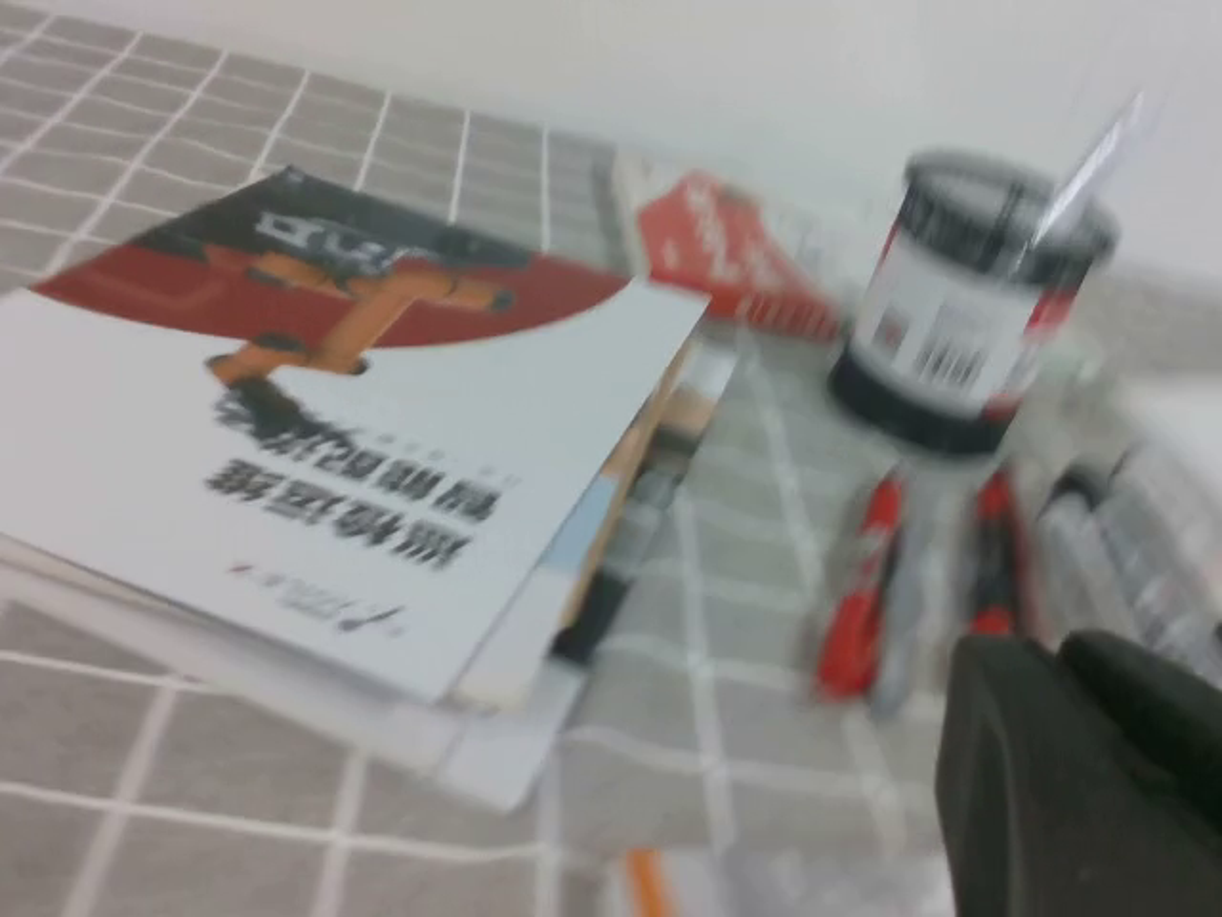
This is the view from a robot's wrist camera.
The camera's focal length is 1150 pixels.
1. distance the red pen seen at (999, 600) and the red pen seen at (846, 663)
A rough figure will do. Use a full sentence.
The distance separating the red pen seen at (999, 600) and the red pen seen at (846, 663) is roughly 3 inches.
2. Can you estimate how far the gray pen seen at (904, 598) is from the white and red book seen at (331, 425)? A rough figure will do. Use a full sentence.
Taking depth into account, the white and red book seen at (331, 425) and the gray pen seen at (904, 598) are 8 inches apart.
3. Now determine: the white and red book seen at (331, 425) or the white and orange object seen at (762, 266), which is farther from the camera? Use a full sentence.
Comparing the white and orange object seen at (762, 266) and the white and red book seen at (331, 425), the more distant object is the white and orange object.
